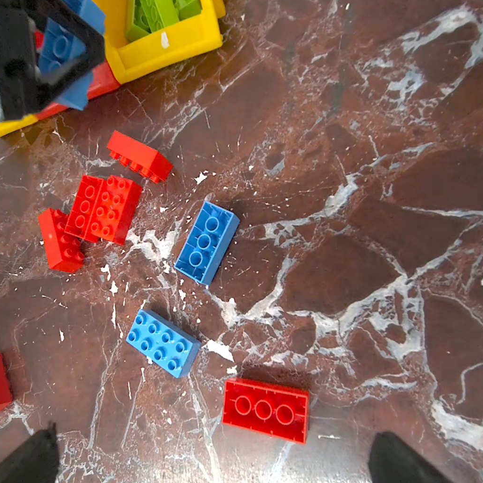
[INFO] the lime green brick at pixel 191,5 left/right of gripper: left
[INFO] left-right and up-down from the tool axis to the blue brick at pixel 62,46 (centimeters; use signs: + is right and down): -10.6, -11.5
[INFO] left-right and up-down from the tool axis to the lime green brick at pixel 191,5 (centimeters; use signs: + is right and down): -2.3, -16.5
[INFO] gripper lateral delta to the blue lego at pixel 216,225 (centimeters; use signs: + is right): 0.4
